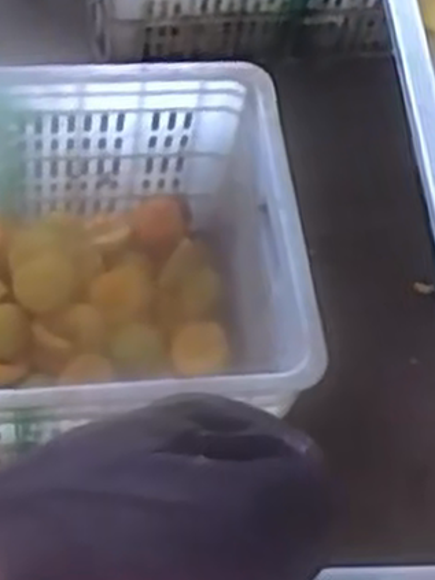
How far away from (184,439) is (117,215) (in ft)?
1.825

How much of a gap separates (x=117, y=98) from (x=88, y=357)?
274mm

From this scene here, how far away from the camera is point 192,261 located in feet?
3.818

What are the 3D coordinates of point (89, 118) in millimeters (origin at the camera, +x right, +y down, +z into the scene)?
(-135, -180, 1083)

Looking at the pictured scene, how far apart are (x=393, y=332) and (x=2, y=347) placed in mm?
412

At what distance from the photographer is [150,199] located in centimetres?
120.3

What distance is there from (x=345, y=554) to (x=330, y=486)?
151 mm

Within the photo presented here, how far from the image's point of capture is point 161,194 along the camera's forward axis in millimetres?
1199

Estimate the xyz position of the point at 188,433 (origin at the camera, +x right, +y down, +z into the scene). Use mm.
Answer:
(-20, 97, 692)

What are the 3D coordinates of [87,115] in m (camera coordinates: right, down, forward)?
(-0.137, -0.182, 1.077)

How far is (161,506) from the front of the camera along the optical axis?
0.655m

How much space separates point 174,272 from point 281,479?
0.500m

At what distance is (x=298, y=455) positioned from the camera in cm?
69.8

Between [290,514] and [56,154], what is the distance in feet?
1.919

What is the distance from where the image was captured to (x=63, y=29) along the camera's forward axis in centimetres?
145.4

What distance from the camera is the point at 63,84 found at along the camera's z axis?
40.97 inches

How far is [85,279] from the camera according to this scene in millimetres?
1145

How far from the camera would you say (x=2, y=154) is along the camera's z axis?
110.3 cm
